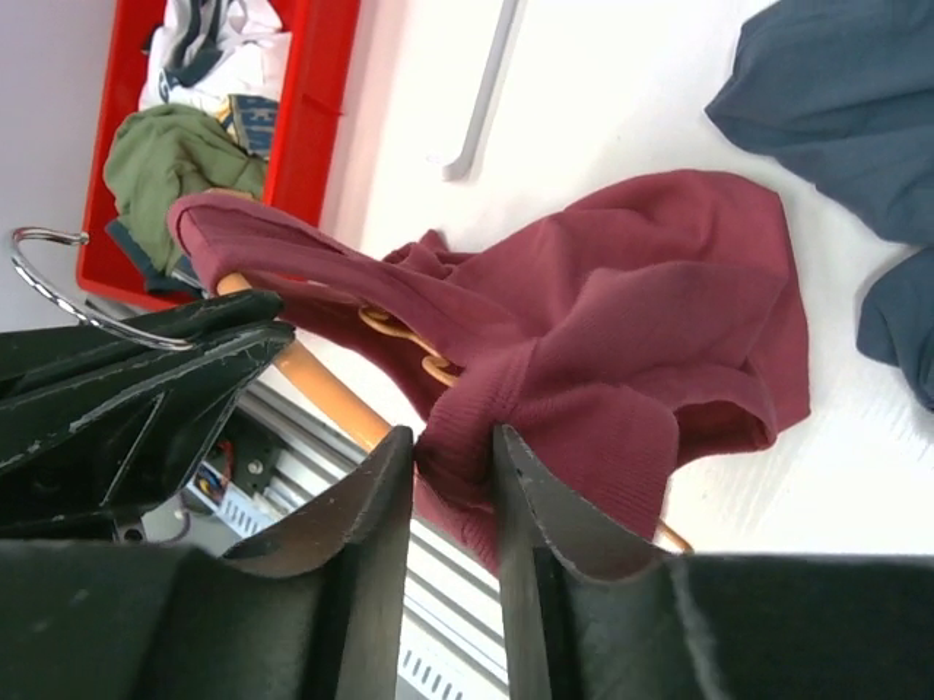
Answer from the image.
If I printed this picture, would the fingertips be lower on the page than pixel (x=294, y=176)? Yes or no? Yes
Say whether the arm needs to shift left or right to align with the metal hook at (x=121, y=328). left
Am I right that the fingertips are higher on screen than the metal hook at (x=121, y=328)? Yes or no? No
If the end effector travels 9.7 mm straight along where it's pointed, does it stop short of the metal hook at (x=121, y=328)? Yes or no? Yes
